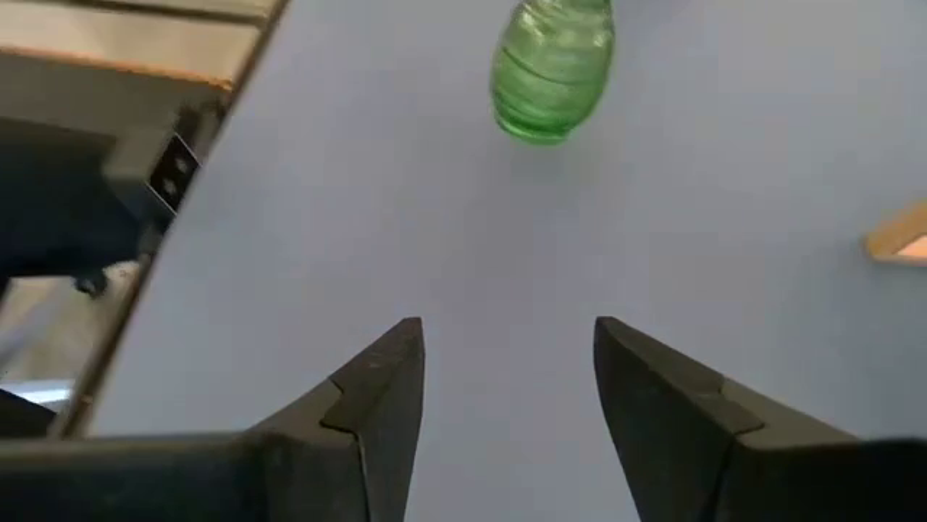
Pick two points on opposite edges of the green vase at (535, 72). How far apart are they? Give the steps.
Actual size ≈ 7.1 cm
Edges: (491, 72), (609, 72)
Apparent size = 609 − 491 = 118 px
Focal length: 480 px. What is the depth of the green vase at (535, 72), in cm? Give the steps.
Distance = focal length × actual size / apparent size = 480 × 7.1 / 118 = 28.9 cm
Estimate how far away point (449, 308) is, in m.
0.30
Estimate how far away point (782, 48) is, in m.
0.43
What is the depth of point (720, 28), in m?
0.45
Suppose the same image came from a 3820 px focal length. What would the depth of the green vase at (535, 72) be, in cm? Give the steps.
Distance = focal length × actual size / apparent size = 3820 × 7.1 / 118 = 229.8 cm
